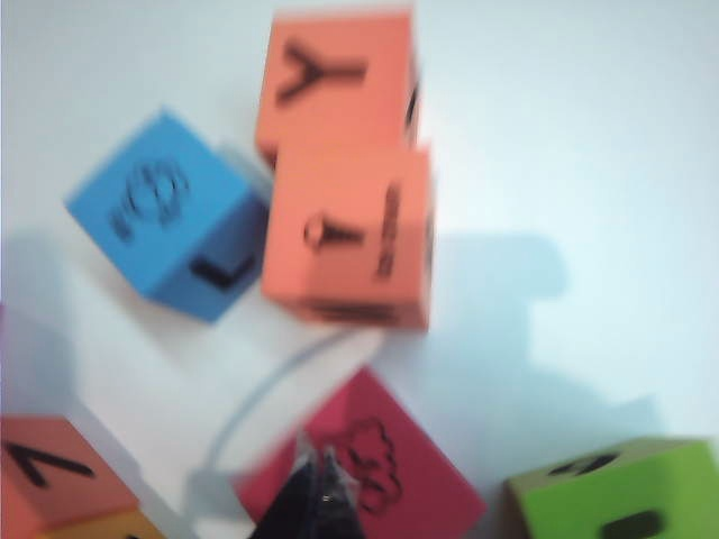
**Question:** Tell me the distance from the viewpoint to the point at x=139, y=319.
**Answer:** 22 cm

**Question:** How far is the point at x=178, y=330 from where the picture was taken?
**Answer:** 22 cm

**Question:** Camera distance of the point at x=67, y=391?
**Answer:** 22 cm

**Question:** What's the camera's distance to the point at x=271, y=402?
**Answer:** 20 cm

